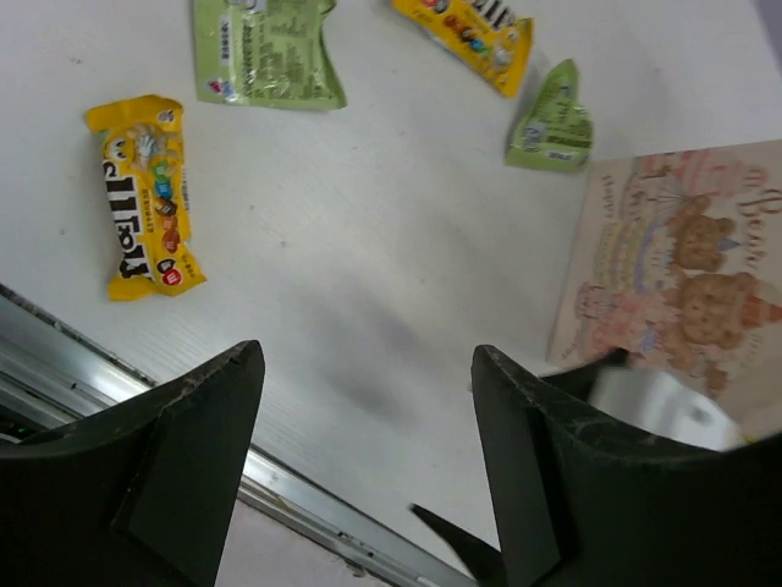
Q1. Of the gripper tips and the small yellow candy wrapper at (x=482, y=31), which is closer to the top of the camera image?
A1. The small yellow candy wrapper at (x=482, y=31) is closer to the top edge than the gripper tips.

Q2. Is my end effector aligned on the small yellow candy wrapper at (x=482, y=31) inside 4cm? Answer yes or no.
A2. No.

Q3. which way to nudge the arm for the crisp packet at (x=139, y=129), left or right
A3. The answer is left.

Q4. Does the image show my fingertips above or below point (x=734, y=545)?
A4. In the image, the fingertips are above point (x=734, y=545).

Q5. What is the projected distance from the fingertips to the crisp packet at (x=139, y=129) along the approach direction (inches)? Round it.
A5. Close to 7in.

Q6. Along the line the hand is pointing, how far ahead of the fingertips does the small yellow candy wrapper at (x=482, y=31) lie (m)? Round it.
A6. 0.32m in the pointing direction.

